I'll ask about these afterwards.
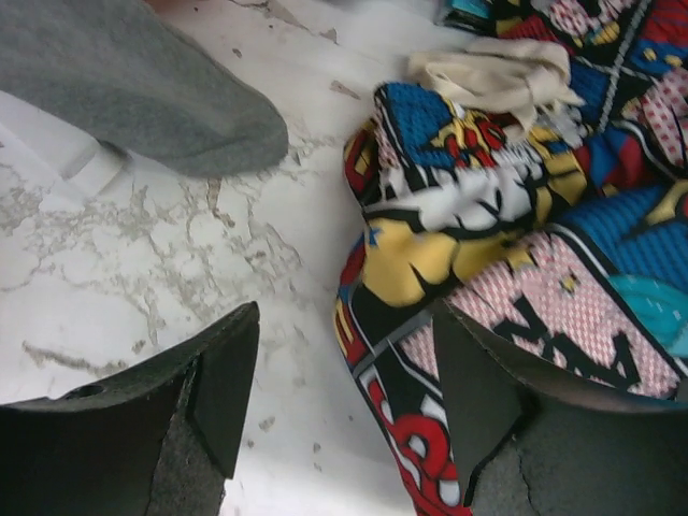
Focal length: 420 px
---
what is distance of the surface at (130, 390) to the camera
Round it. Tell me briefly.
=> The depth is 0.07 m.
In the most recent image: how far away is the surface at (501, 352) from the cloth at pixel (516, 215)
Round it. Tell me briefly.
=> Looks like 0.13 m.
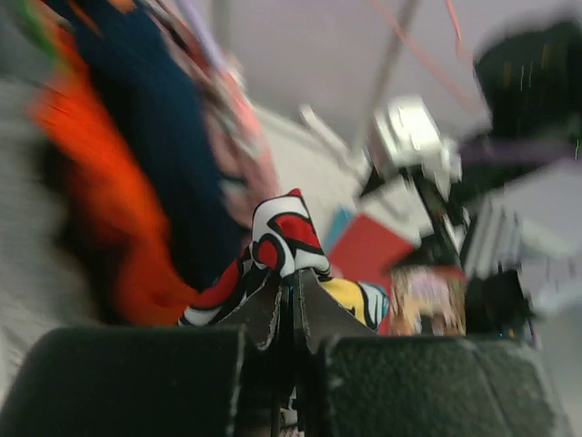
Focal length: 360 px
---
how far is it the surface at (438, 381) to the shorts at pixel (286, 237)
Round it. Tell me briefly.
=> approx 0.10 m
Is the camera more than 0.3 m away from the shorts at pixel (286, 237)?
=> Nope.
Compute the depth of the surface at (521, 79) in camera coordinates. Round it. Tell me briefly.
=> The depth is 0.23 m.
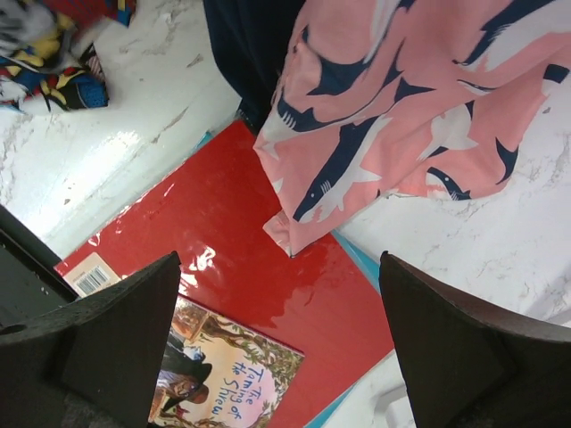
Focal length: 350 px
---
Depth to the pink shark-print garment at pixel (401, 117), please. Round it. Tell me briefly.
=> It's roughly 0.33 m from the lens.
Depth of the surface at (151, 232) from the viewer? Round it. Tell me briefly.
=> Close to 0.35 m.
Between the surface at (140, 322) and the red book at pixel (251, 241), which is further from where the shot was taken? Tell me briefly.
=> It's the red book at pixel (251, 241).
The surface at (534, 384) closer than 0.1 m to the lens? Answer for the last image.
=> Yep.
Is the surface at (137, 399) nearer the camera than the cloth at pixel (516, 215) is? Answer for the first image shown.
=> Yep.
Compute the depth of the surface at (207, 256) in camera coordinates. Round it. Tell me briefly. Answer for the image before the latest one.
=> Roughly 0.31 m from the viewpoint.
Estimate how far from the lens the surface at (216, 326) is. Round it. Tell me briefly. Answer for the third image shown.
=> Estimated at 0.36 m.
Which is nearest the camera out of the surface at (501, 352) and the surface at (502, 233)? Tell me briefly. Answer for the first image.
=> The surface at (501, 352) is closest.
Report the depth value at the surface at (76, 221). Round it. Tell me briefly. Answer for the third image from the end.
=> 0.25 m, roughly.
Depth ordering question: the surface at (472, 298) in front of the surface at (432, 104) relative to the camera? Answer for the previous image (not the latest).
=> Yep.
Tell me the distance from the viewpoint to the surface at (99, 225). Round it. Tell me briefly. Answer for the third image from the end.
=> Its depth is about 0.25 m.
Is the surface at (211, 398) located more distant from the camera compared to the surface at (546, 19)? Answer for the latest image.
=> Yep.
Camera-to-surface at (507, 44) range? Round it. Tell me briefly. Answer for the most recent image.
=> The surface at (507, 44) sits about 0.20 m away.
